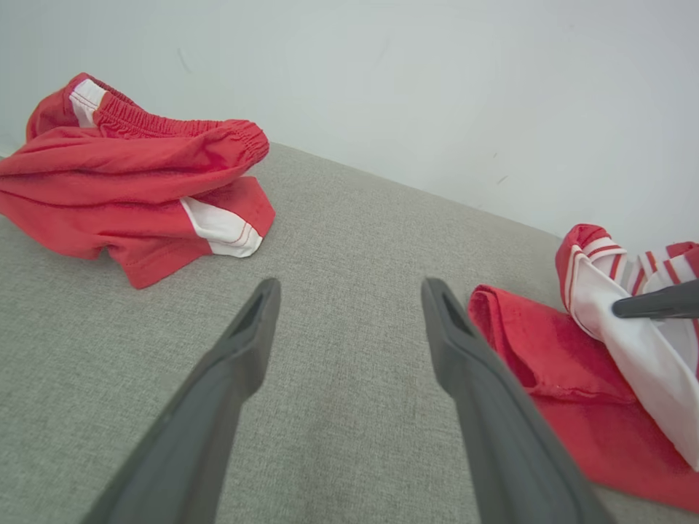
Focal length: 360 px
The garment at (537, 349) has a depth from the camera of 22.6 centimeters.
From the viewpoint of this photo, the surface at (331, 445) is 17.0 centimeters away.
The range from the camera to the shorts at (114, 174) is 20.8 centimeters.
Measured from the camera, the surface at (413, 417) is 18.9 centimeters away.
The camera is separated from the surface at (178, 416) by 6.5 centimeters.
When the surface at (689, 65) and the surface at (84, 146) are compared by distance to the camera, the closer is the surface at (84, 146).
The surface at (341, 407) has a depth from the camera of 18.4 centimeters.
The garment at (537, 349) lies at a distance from the surface at (689, 65) of about 57.5 centimeters.
